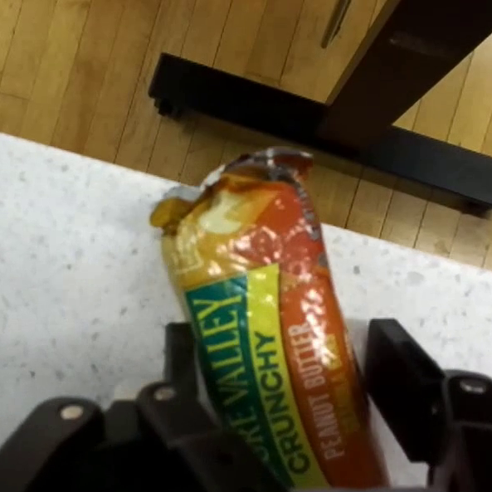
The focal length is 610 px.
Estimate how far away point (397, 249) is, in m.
0.180
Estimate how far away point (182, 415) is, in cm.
11.7
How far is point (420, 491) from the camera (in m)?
0.100
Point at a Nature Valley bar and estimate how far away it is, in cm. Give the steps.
Location: (276, 332)
Edge pixels: (196, 348), (341, 314)
Span in the image = sqrt((341 - 196)^2 + (348 - 314)^2) = 149 px
Real span ≈ 3.7 cm
Depth = focal length * real span / span in the image = 610 * 3.7 / 149 = 15.1 cm
